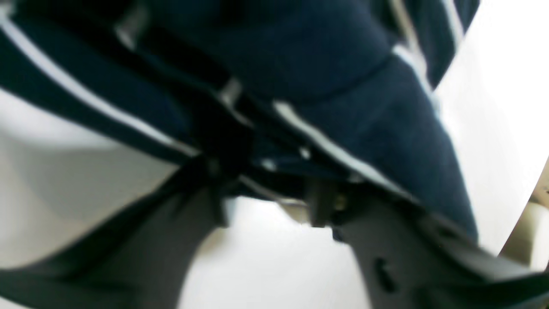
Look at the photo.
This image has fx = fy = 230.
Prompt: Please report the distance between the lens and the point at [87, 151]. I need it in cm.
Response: About 9.4 centimeters.

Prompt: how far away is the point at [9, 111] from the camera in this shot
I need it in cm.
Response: It's about 8.2 centimeters away.

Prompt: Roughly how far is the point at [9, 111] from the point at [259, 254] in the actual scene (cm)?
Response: Roughly 12.3 centimeters in a straight line.

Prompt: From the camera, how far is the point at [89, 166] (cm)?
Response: The depth is 9.5 centimeters.

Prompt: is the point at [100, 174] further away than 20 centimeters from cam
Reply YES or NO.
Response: NO

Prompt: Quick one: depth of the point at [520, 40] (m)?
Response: Roughly 0.216 meters.

